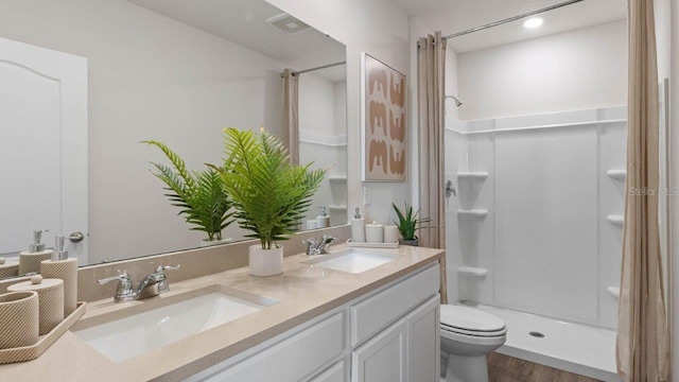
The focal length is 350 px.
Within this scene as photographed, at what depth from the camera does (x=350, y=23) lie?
2.08 m

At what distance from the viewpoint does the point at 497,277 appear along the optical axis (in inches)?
126

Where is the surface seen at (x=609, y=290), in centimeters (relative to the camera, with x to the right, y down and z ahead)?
(206, 76, 269)

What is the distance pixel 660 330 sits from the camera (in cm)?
180

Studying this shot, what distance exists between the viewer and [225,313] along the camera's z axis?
1069 mm

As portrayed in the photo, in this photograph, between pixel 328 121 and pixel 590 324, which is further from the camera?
pixel 590 324

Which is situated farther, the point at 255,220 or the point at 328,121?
the point at 328,121

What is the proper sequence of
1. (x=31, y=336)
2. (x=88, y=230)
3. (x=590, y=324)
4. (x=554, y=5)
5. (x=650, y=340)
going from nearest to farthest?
(x=31, y=336)
(x=88, y=230)
(x=650, y=340)
(x=554, y=5)
(x=590, y=324)

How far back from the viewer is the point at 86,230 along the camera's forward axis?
101cm

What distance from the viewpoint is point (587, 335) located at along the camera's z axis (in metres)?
2.59

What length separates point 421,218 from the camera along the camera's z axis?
2.56 meters

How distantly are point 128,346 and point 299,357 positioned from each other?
428 mm

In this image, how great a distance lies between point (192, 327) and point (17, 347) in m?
0.46

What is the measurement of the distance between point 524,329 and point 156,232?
8.88ft

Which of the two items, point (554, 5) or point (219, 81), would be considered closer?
point (219, 81)

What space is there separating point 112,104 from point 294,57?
88 centimetres

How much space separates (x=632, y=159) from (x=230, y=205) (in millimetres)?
2009

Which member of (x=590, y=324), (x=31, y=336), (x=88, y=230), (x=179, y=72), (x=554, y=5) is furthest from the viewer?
(x=590, y=324)

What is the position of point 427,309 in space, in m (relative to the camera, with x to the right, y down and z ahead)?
(0.39, 0.53, 1.57)

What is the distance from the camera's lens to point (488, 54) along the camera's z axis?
3291mm

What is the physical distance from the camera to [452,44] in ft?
10.5

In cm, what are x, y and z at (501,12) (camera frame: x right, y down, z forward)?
(119, -131, 259)

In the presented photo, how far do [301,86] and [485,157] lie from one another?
2.16 m
